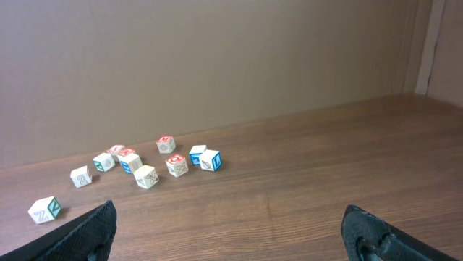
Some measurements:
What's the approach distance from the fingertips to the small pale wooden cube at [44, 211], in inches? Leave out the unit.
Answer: 9
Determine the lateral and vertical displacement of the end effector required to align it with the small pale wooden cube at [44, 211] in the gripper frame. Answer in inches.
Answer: 12 left, then 9 down
